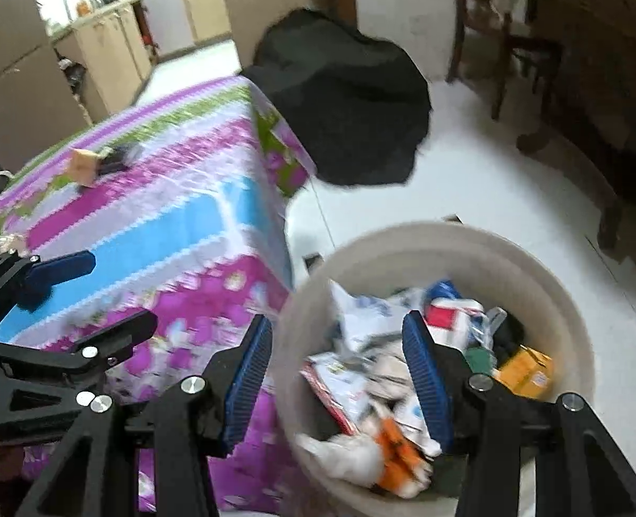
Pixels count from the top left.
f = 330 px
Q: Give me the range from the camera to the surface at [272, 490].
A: ~15.0 cm
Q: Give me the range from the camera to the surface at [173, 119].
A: ~40.3 cm
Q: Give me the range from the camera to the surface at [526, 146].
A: ~100.6 cm
